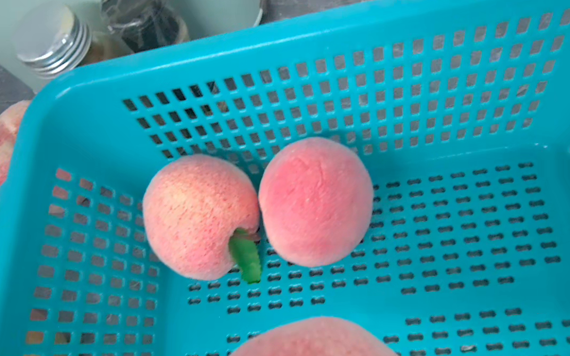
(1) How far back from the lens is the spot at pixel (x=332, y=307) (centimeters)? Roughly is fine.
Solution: Maybe 23 cm.
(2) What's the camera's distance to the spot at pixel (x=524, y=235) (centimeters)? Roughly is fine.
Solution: 22 cm from the camera.
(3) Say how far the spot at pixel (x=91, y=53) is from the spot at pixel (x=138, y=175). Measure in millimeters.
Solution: About 74 mm, straight-line.
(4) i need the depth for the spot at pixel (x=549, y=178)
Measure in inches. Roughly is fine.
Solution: It's roughly 9 in from the lens.
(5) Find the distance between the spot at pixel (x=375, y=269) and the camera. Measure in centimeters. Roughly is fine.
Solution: Roughly 23 cm from the viewpoint.
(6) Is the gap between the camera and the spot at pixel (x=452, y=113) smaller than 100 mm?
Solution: No
